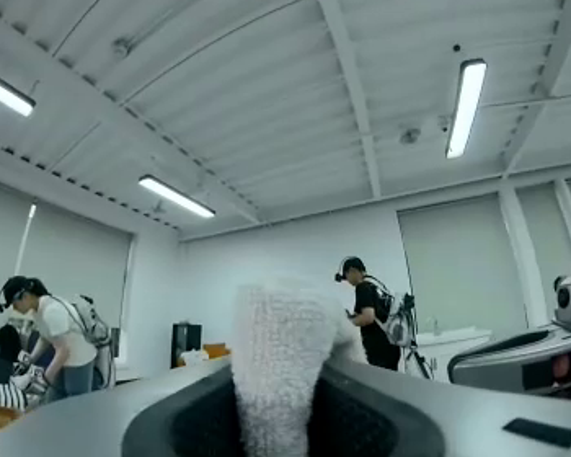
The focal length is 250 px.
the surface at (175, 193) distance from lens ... 290.1 cm.
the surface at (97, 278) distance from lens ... 357.7 cm.
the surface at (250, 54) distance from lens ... 170.7 cm.
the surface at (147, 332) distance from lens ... 413.9 cm.
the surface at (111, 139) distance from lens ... 241.9 cm.
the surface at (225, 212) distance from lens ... 452.2 cm.
